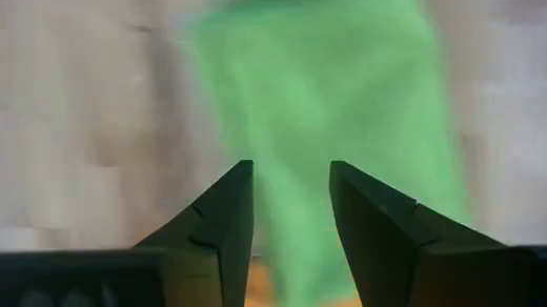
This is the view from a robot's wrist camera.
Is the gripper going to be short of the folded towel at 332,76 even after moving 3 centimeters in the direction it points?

yes

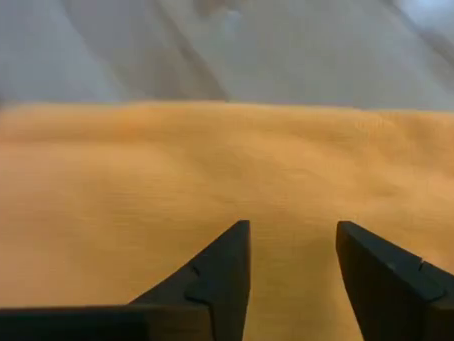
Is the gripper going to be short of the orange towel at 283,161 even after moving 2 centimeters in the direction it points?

yes

